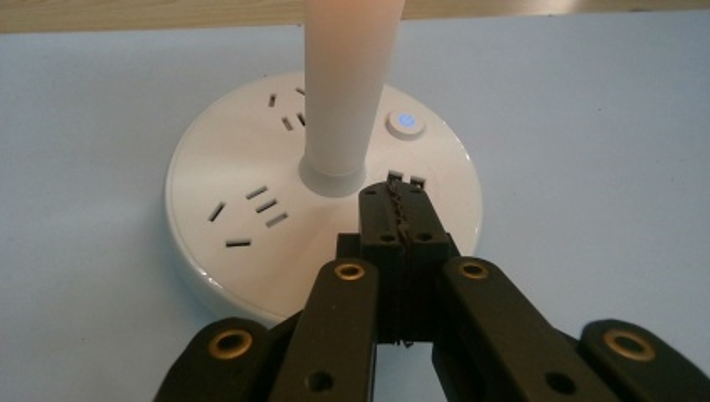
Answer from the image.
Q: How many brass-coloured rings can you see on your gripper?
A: There are four brass-coloured rings on the gripper.
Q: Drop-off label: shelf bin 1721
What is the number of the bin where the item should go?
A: The item should go in bin 1721.
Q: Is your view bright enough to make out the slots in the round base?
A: Yes, the lighting is bright enough to see the slots clearly.
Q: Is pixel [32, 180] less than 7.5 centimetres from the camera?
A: no
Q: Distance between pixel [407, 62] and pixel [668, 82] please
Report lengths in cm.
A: 18.7
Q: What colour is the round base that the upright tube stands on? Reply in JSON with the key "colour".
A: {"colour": "white"}
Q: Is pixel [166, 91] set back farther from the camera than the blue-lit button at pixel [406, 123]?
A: yes
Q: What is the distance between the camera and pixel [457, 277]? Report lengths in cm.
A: 7.0
